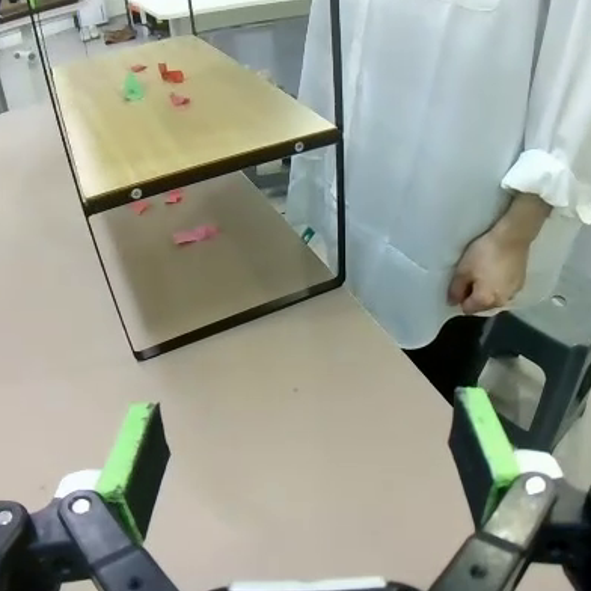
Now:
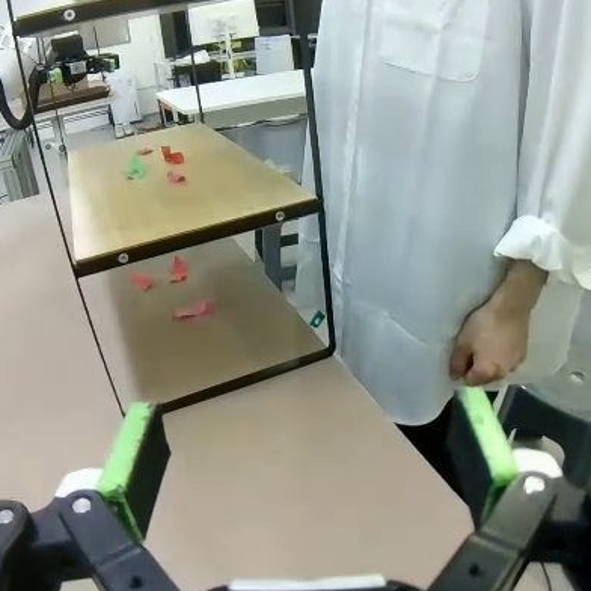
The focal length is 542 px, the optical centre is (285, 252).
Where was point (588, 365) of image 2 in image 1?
[571, 290]
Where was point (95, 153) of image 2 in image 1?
[83, 68]
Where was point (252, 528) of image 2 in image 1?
[278, 474]
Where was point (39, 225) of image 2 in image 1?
[21, 146]
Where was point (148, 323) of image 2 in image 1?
[146, 250]
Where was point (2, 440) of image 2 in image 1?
[3, 388]
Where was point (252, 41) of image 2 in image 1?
out of view
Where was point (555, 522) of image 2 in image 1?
on the gripper
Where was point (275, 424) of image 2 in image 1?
[290, 361]
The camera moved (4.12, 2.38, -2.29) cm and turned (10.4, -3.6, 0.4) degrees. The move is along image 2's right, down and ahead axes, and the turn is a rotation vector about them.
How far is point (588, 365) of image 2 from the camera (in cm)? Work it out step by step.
Same point in image 1: (571, 290)
Lens distortion: too large to triangulate
Estimated depth ≈ 101.7 cm
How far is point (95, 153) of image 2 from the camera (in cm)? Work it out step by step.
Same point in image 1: (83, 68)
Lens distortion: too large to triangulate
Estimated depth ≈ 69.3 cm
